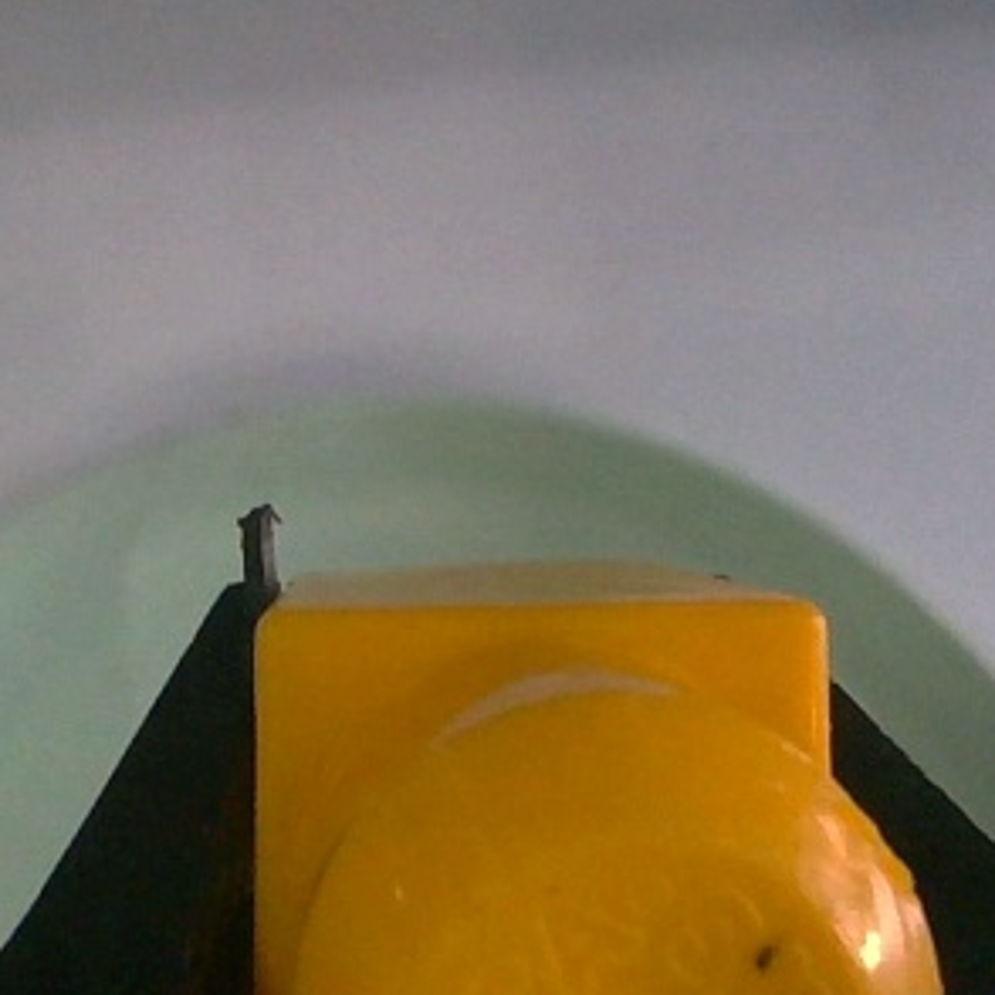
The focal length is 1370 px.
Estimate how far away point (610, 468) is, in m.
0.185
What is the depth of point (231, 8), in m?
0.233
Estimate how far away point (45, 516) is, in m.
0.176
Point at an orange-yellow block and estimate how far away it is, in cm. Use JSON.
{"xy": [570, 871], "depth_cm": 6.0}
